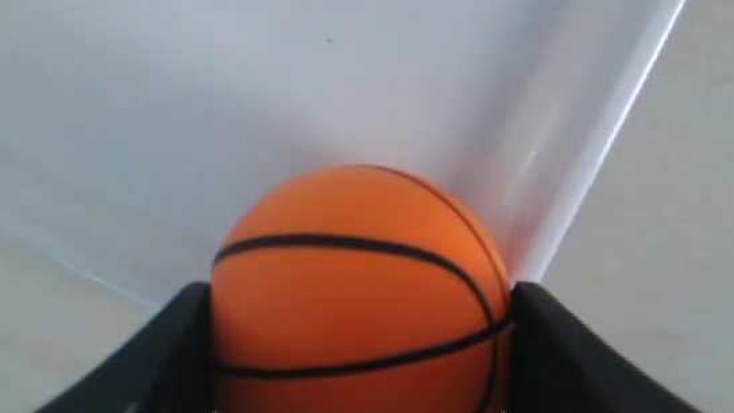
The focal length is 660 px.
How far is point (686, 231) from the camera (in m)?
0.141
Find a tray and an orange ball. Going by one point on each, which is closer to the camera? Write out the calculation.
Tray: at (270, 23), depth ≈ 15.2 cm
Orange ball: at (358, 332), depth ≈ 9.8 cm
Comparison: 9.8 < 15.2
Closer: orange ball
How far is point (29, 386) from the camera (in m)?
0.183
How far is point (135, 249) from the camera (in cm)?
16.9
